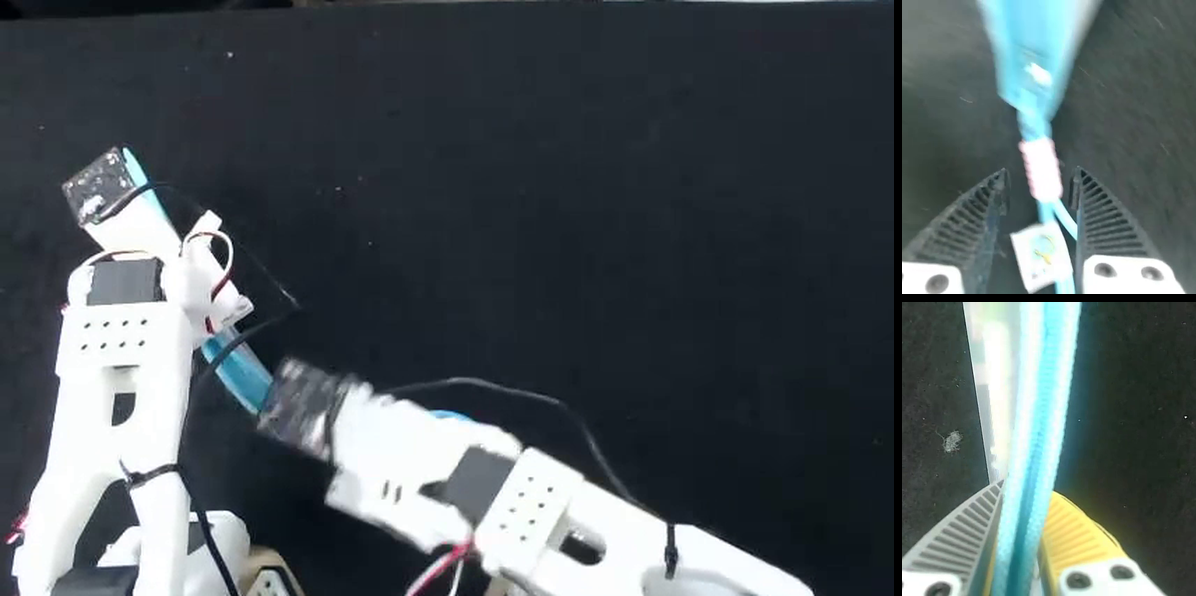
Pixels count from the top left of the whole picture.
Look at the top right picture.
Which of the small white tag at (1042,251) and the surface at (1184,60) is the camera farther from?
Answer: surface at (1184,60)
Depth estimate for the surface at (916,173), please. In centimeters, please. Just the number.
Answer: 15.6
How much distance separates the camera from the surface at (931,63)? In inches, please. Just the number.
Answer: 6.4
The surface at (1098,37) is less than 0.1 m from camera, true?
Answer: no
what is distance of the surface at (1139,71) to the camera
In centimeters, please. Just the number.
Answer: 18.3
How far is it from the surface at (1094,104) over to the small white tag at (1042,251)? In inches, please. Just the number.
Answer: 3.7
